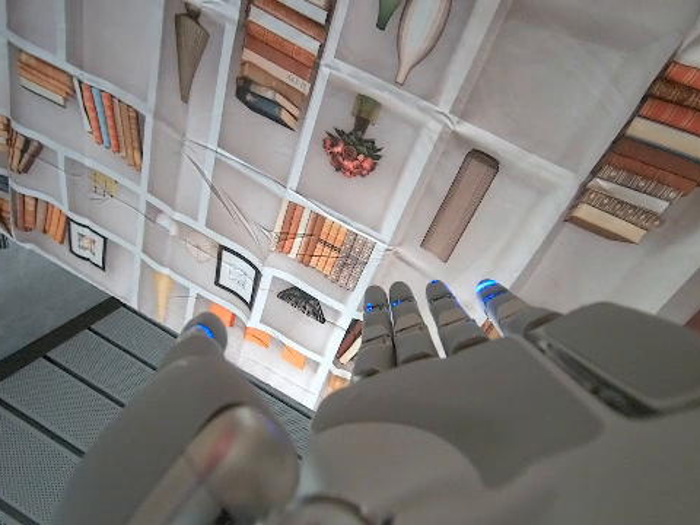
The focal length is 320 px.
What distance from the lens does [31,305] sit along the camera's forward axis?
46.79 inches

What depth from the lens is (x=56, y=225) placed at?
76.7 centimetres

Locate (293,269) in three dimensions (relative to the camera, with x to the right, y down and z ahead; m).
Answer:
(-0.114, 0.013, 0.642)

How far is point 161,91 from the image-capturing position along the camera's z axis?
59.5 cm

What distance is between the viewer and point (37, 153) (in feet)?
2.27

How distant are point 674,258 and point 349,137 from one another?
0.49 meters

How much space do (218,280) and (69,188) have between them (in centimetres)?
39.5

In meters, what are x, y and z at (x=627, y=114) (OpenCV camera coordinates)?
(0.335, -0.164, 0.418)

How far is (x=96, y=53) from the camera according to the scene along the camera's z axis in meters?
0.60

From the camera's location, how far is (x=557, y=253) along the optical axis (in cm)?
52.1

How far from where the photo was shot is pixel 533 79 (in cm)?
44.8

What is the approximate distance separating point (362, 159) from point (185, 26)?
35.3 cm

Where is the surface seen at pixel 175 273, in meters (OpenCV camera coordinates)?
(-0.403, 0.024, 0.725)

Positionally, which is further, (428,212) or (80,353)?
(80,353)

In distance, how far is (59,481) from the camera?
956 millimetres

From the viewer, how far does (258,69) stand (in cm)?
52.9

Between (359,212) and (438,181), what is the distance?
0.14m

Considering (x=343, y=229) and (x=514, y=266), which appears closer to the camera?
(x=514, y=266)

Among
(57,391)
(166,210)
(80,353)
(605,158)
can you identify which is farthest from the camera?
(80,353)

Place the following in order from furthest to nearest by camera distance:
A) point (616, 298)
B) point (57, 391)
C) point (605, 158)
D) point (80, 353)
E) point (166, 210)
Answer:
point (80, 353), point (57, 391), point (166, 210), point (616, 298), point (605, 158)

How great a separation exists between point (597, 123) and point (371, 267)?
36.5 centimetres

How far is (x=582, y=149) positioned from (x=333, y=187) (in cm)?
35.5
